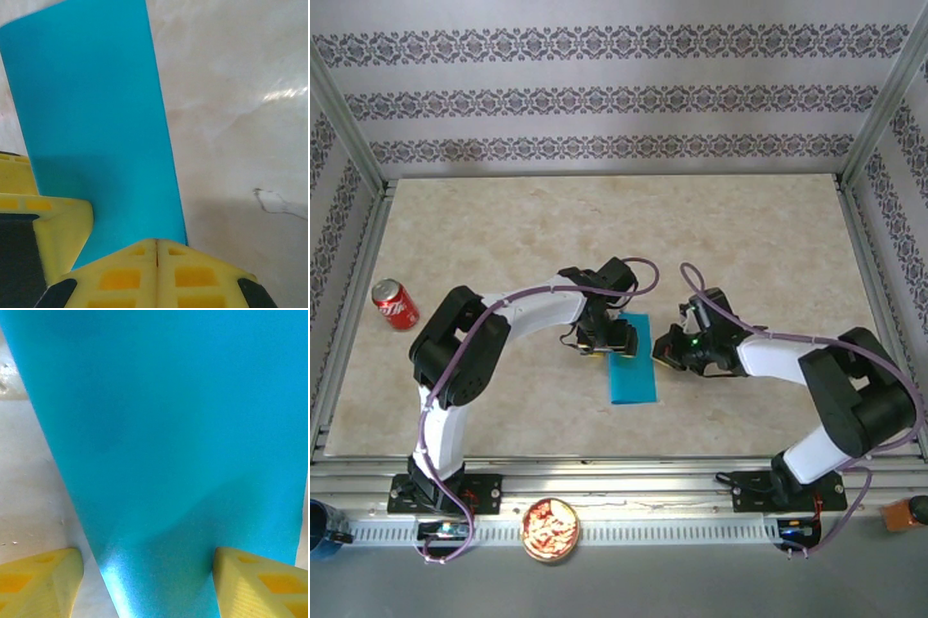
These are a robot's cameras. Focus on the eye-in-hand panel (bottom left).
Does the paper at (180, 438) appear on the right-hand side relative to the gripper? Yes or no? yes
